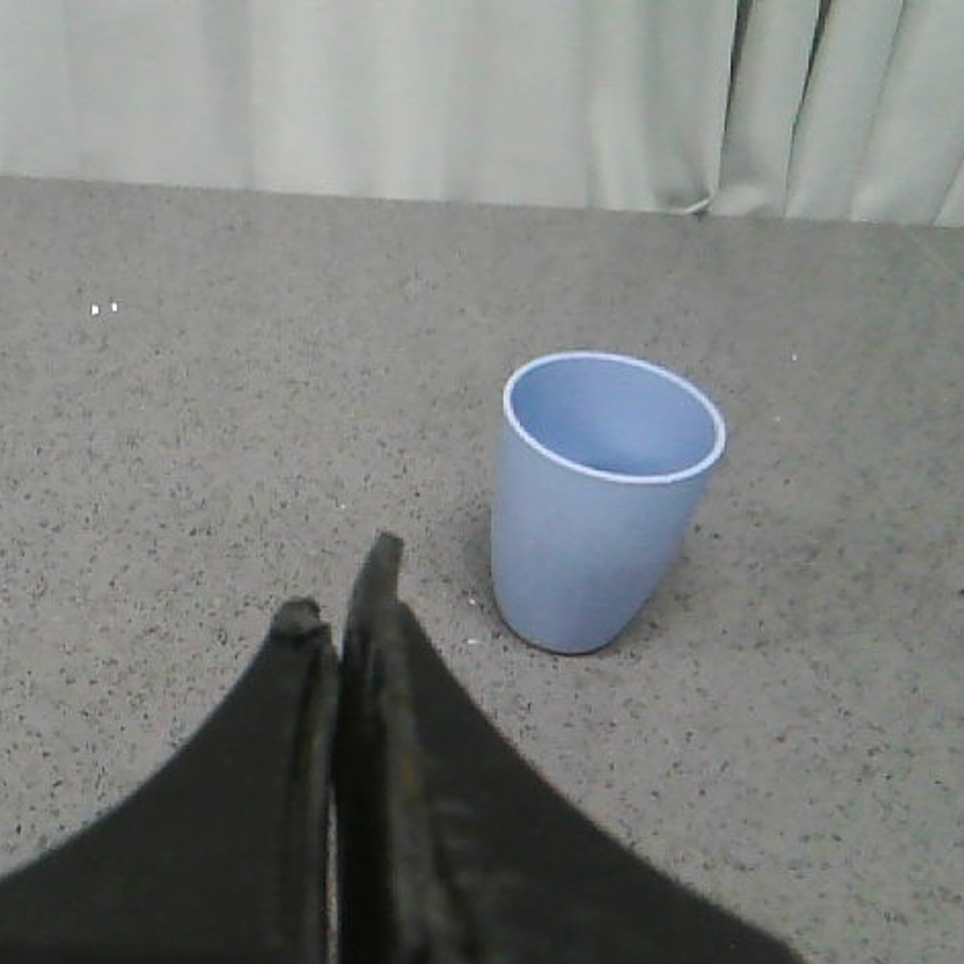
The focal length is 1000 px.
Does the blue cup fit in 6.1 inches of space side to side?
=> yes
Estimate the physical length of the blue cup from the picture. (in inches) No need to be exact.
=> about 5 inches
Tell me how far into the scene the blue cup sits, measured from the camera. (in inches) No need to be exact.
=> about 16 inches
